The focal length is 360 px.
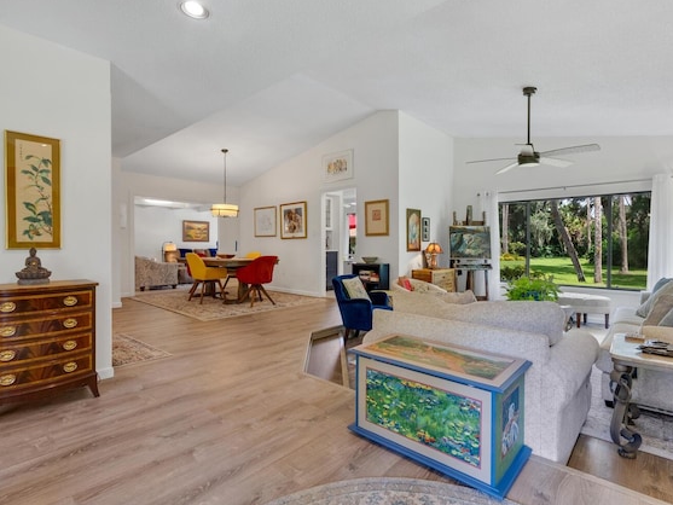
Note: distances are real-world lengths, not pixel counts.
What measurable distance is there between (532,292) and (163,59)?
4.00 metres

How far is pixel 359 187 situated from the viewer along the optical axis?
21.4ft

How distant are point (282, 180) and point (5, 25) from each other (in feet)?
18.5

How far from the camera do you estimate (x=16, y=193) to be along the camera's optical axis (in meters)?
2.69

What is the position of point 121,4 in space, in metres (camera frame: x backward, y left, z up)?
(-2.37, 1.38, 1.60)

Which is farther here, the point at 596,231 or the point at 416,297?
the point at 596,231

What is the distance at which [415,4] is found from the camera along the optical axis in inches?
90.7

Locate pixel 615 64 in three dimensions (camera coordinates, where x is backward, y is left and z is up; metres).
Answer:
(-3.19, -2.52, 1.69)

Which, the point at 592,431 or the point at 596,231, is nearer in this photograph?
the point at 592,431

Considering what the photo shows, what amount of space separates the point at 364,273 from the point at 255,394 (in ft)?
11.7

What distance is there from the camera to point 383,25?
2.54m

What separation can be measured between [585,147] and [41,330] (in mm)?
5186

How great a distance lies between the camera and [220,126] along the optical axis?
20.3 feet

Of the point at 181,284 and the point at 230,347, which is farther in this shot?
the point at 181,284

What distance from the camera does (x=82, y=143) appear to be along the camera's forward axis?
298cm

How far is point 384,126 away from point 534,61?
9.36 feet

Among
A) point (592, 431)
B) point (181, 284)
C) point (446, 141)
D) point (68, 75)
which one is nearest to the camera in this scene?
point (592, 431)

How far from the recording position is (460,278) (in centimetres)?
688

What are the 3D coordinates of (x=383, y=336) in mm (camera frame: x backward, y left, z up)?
(-2415, -317, -561)

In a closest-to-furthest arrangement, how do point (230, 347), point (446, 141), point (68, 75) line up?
1. point (68, 75)
2. point (230, 347)
3. point (446, 141)

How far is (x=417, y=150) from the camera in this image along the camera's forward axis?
6217 millimetres

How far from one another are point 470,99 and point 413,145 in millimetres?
1508

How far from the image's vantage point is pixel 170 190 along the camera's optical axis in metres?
8.19
